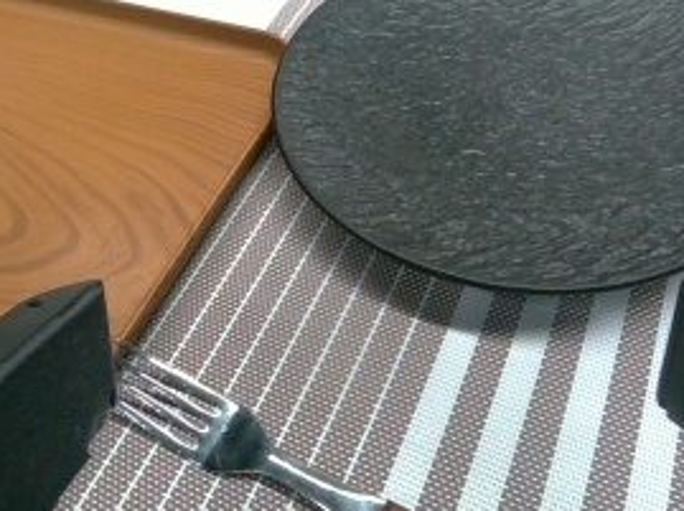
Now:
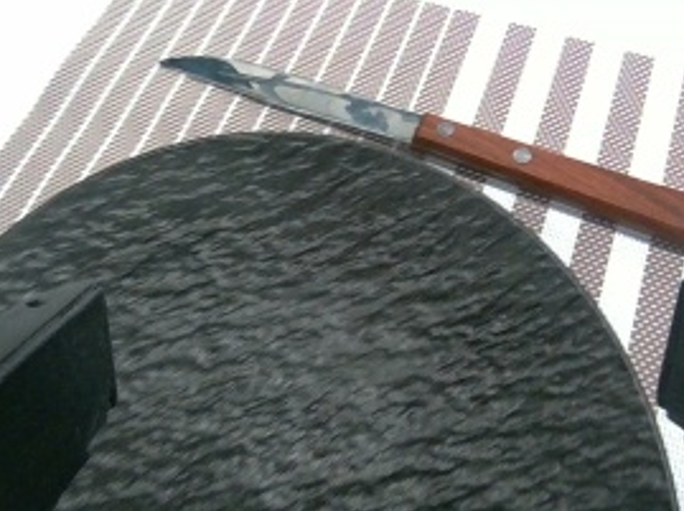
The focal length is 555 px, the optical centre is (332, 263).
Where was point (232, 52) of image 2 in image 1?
out of view
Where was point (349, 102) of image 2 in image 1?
out of view
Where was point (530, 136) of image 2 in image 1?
out of view
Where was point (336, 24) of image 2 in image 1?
out of view
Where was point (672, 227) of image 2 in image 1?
out of view
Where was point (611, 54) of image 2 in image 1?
out of view
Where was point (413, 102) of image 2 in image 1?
out of view
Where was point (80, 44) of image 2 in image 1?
out of view
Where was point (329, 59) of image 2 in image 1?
out of view
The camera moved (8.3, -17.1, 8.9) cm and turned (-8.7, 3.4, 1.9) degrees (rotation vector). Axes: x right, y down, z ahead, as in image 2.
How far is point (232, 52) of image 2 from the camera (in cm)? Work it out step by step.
In image 1: out of view, so can't triangulate
Depth by eye ~ 22.2 cm
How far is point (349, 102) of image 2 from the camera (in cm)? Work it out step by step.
In image 1: out of view, so can't triangulate
Depth by eye ~ 20.8 cm
